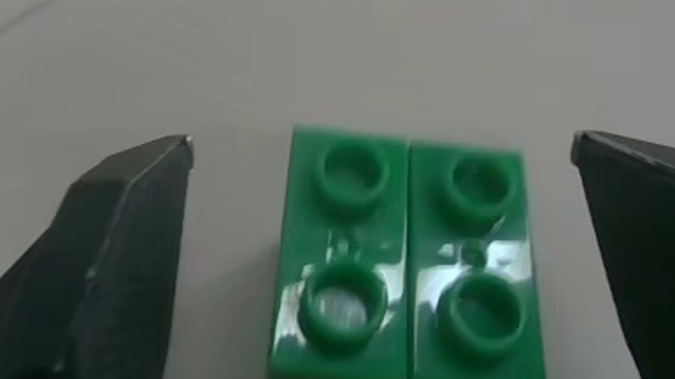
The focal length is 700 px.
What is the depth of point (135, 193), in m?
0.08
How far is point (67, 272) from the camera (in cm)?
6.3
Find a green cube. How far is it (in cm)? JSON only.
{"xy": [341, 332], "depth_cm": 7.9}
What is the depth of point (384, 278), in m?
0.09
